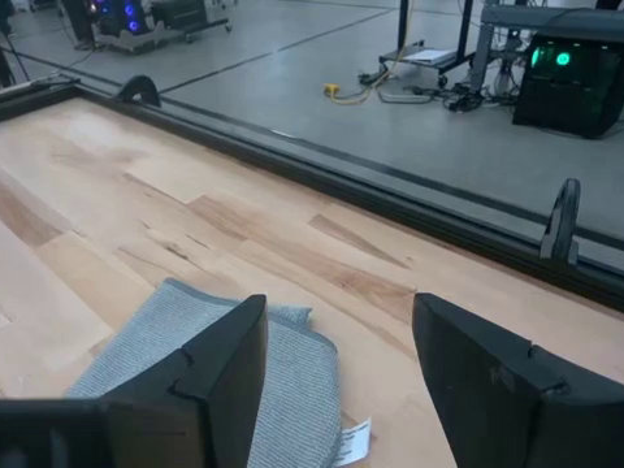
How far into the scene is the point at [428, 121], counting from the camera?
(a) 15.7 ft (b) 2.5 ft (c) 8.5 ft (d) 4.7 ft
c
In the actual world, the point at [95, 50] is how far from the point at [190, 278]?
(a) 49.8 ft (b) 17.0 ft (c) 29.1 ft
b
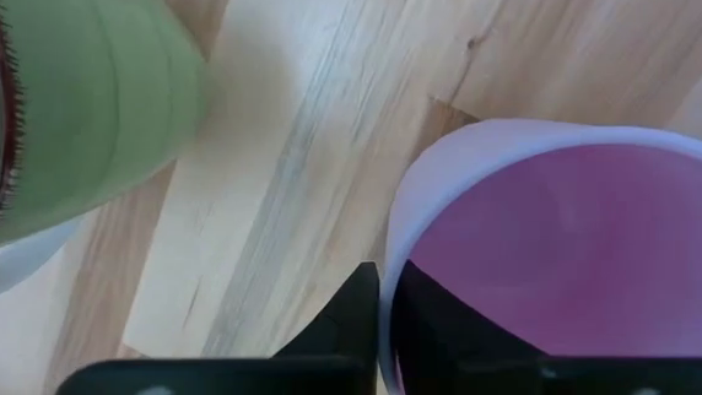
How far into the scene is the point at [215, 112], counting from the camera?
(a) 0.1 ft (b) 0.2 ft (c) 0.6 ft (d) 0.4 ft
c
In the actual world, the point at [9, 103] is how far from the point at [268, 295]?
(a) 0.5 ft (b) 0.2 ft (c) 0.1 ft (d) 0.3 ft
a
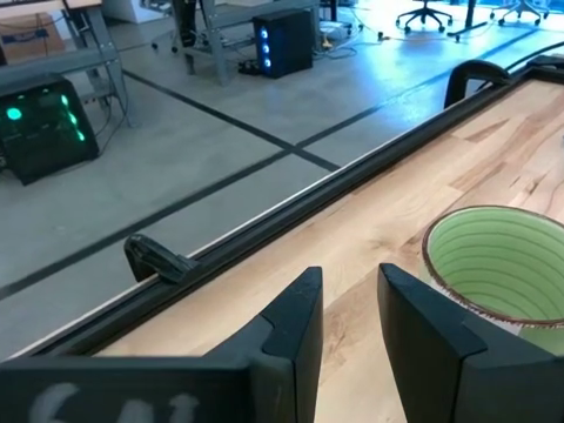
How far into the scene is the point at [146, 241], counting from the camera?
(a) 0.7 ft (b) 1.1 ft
b
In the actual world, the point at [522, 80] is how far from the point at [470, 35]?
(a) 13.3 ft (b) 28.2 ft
a
